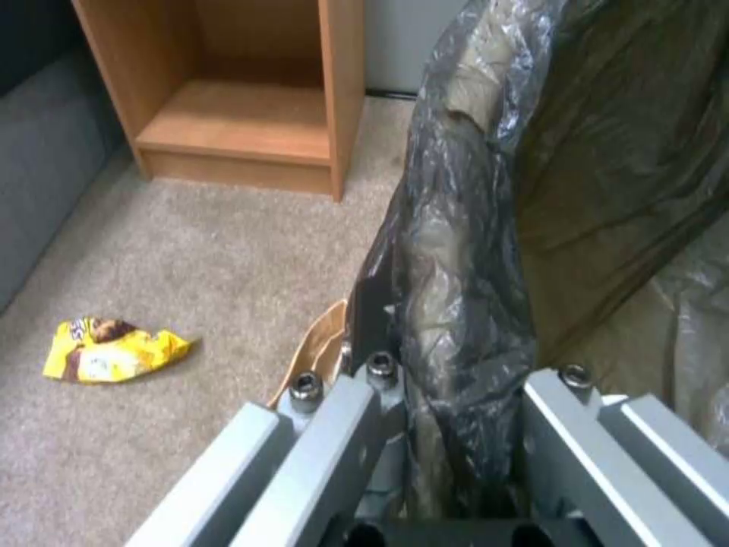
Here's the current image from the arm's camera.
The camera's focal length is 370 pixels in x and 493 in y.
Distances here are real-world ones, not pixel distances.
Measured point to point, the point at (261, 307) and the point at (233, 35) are 55 cm apart.
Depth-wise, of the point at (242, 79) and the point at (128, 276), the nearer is the point at (128, 276).
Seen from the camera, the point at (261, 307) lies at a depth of 55 cm.
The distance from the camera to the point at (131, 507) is 40 cm.
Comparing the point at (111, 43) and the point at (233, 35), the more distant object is the point at (233, 35).
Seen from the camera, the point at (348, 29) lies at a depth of 66 cm.
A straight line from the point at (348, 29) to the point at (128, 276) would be 48 cm long.
